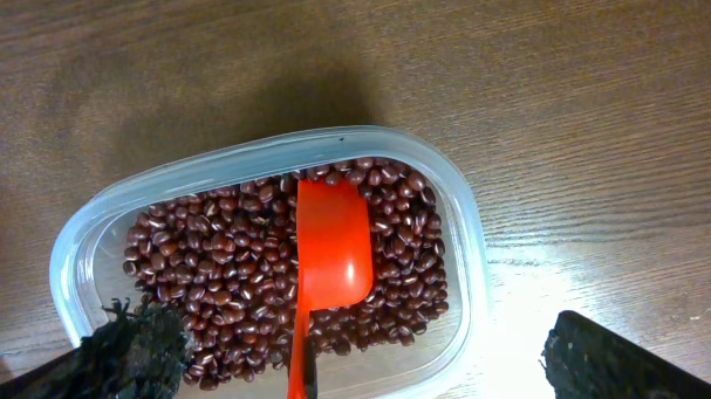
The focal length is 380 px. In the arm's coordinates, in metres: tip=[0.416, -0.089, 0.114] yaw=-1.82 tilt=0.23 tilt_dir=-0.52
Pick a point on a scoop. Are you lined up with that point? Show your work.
Scoop: pixel (334, 250)
Spot straight below the gripper: (362, 244)
Offset right in the picture ≈ -0.011 m
Offset up in the picture ≈ -0.001 m
Picture right, in the arm's axes = (cos(yaw), sin(yaw)) = (cos(-1.82), sin(-1.82)) = (-0.247, -0.969)
Picture up, in the arm's axes = (-sin(yaw), cos(yaw)) = (0.969, -0.247)
Move = offset right * picture right + offset up * picture up = -0.011 * (-0.247, -0.969) + (-0.001) * (0.969, -0.247) = (0.002, 0.011) m
New position = tip + move = (0.416, -0.089) + (0.002, 0.011) = (0.418, -0.078) m
Length of the move = sqrt(0.002^2 + 0.011^2) = 0.011 m
Lined up (within 0.02 m)? 0.011 < 0.02, so yes
